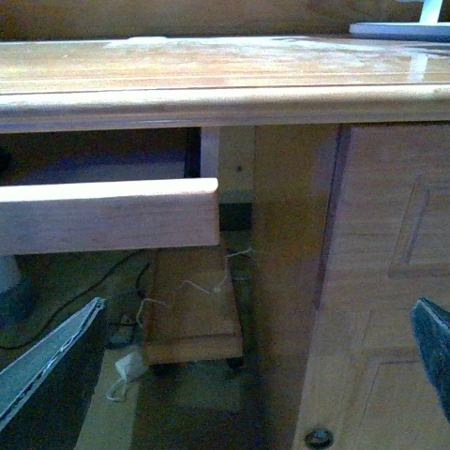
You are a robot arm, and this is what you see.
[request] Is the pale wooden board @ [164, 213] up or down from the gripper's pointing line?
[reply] down
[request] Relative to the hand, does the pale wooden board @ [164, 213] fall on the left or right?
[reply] left
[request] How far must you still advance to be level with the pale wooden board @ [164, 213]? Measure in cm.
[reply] 14.9 centimeters
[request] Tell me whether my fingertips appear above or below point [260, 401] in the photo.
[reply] above
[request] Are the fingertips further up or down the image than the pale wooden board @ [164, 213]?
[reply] down
